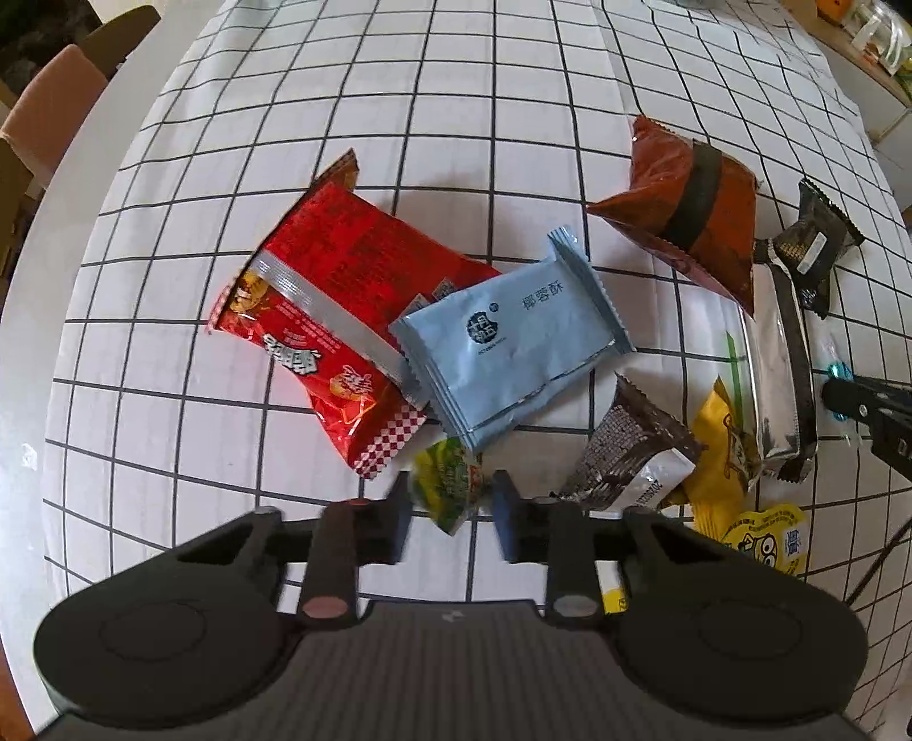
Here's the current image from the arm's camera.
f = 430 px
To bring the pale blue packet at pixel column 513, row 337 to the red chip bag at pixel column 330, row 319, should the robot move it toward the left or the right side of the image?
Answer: Left.
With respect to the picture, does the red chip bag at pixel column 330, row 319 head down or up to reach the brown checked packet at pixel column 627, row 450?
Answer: Down.
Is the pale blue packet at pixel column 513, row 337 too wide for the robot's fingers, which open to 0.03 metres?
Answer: Yes.
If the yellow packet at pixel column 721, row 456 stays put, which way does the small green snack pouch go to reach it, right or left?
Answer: Right.
